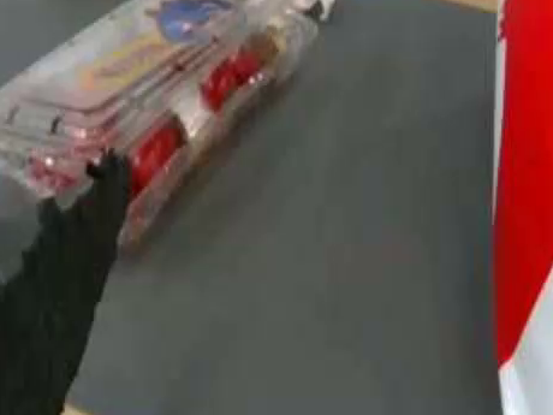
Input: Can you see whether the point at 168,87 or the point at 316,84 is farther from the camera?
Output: point at 316,84
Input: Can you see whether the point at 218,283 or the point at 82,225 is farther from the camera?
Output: point at 218,283
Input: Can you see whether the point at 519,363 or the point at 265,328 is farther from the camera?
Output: point at 265,328
